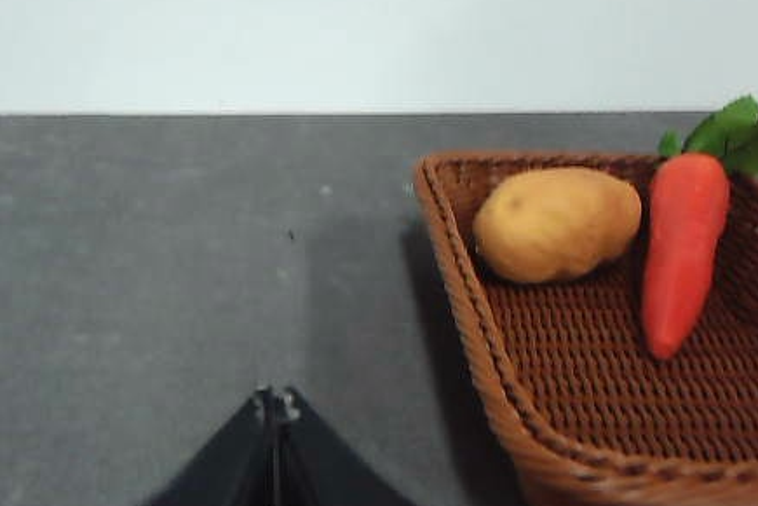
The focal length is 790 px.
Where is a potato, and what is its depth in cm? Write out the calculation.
Pixel: (548, 225)
Edge pixels: (474, 225), (638, 225)
Size in pixels = 638 − 474 = 164 px
Real size ≈ 8.8 cm
Distance from the camera = focal length × real size / size in pixels = 790 × 8.8 / 164 = 42.4 cm
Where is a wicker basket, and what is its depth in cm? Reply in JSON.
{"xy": [652, 470], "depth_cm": 22.2}
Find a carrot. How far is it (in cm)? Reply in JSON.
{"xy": [741, 138], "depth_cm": 44.3}
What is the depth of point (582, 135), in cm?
70.4
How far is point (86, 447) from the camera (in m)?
0.329
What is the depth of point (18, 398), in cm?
35.8
